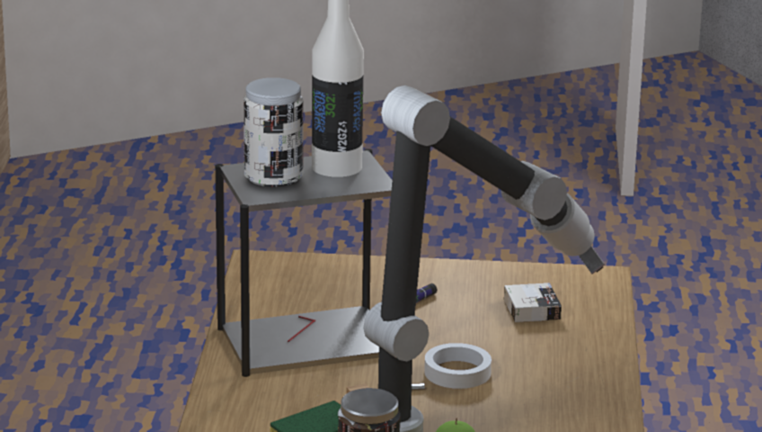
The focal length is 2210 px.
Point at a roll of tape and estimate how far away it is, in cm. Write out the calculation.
Pixel: (455, 375)
Edges: (425, 365), (491, 365)
Span in pixels = 491 - 425 = 66 px
Physical span ≈ 9.8 cm
Distance = focal length · physical span / span in pixels = 2210 · 9.8 / 66 = 328.2 cm
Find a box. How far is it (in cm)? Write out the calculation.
Pixel: (532, 302)
Edges: (506, 304), (558, 301)
Span in pixels = √((558 - 506)² + (304 - 301)²) = 52 px
Physical span ≈ 8.2 cm
Distance = focal length · physical span / span in pixels = 2210 · 8.2 / 52 = 348.5 cm
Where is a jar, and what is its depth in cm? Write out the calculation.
Pixel: (368, 411)
Edges: (340, 409), (398, 409)
Span in pixels = 398 - 340 = 58 px
Physical span ≈ 7.8 cm
Distance = focal length · physical span / span in pixels = 2210 · 7.8 / 58 = 297.2 cm
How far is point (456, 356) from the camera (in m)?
3.349
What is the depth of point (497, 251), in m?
5.441
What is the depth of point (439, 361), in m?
3.340
